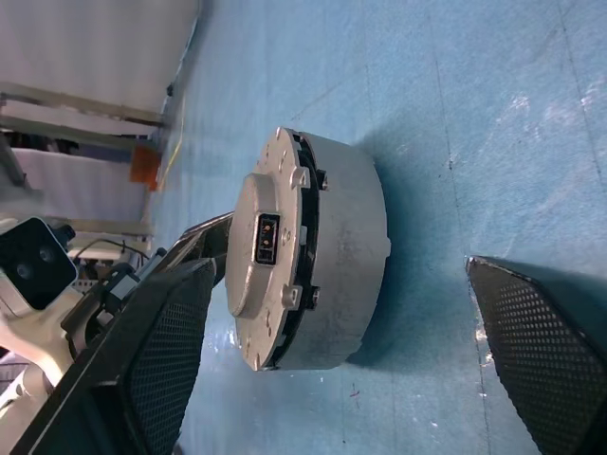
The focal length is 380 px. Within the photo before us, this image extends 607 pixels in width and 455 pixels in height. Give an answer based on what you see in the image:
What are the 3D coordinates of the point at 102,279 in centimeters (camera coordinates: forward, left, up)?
(21.8, 11.5, -3.0)

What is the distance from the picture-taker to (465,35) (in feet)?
0.40

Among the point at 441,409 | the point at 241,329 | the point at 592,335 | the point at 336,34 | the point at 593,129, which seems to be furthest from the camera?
the point at 336,34

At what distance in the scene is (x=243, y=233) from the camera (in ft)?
0.47

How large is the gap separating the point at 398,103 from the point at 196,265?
4.09 inches

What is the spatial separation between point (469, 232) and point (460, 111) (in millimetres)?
40

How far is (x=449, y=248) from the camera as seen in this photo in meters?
0.12

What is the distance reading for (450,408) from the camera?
0.359 ft

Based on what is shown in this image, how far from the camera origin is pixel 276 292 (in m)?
0.12

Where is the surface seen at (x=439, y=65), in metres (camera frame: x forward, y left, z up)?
(0.132, -0.049, 0.057)

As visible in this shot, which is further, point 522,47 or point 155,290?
point 522,47

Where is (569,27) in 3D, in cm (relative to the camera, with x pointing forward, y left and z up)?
(9.3, -6.8, 5.0)

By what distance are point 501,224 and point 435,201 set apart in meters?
0.02

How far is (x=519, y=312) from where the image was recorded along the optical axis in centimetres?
7.9

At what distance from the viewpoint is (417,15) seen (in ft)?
0.48

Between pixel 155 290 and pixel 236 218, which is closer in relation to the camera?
pixel 155 290

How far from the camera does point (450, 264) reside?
116 mm

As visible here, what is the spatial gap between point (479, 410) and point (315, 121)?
164mm

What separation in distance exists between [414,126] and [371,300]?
0.216ft

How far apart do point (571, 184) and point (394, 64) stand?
0.09m

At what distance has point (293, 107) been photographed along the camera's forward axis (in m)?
0.24

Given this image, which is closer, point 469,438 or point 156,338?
point 156,338

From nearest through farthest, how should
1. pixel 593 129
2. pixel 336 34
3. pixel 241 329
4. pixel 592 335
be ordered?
pixel 592 335 < pixel 593 129 < pixel 241 329 < pixel 336 34
